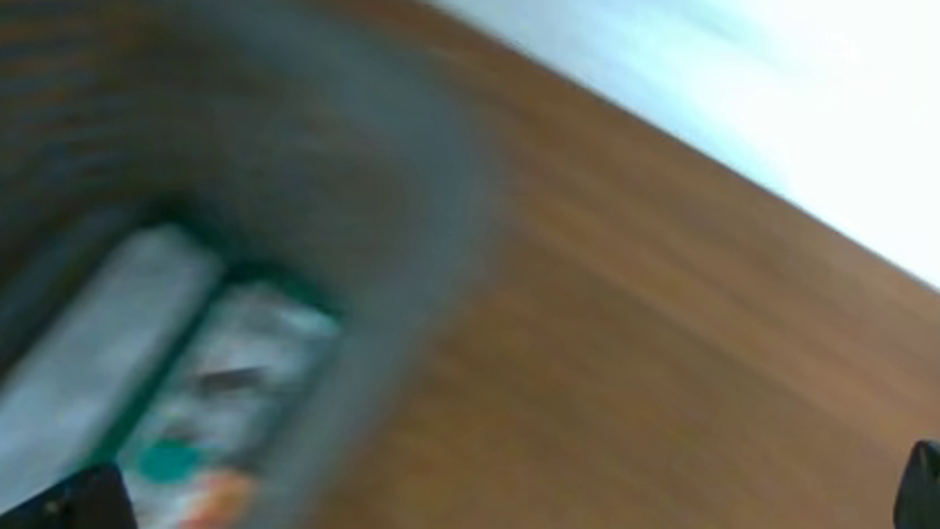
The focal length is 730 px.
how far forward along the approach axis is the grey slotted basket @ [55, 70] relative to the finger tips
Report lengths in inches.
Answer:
12.8 in
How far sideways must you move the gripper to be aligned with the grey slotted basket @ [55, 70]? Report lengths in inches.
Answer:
9.6 in left
